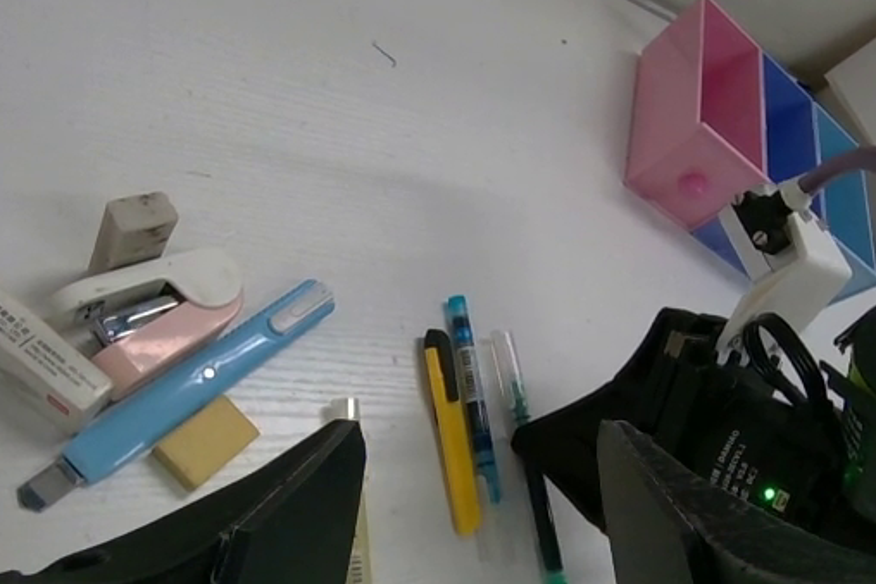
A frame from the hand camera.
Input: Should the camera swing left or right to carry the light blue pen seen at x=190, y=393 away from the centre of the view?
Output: right
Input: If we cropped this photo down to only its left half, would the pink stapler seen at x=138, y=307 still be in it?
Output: yes
